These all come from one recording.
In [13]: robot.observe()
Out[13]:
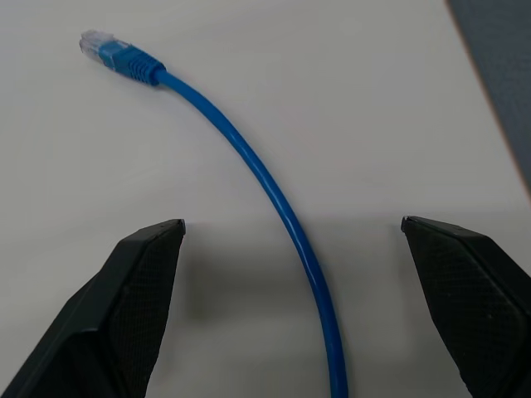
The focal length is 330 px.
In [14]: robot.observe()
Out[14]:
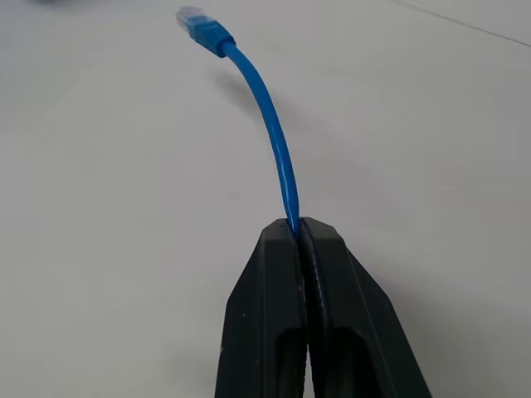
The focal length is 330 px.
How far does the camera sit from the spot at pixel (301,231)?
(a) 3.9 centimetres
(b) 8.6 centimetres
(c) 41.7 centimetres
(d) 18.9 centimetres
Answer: (b) 8.6 centimetres
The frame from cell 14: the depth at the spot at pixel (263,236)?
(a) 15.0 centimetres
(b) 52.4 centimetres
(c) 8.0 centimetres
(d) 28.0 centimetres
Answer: (c) 8.0 centimetres
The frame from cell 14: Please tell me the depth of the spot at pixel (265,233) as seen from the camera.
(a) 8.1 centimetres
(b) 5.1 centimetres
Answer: (a) 8.1 centimetres
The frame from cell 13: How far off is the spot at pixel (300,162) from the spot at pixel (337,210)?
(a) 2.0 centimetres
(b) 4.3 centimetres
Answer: (a) 2.0 centimetres
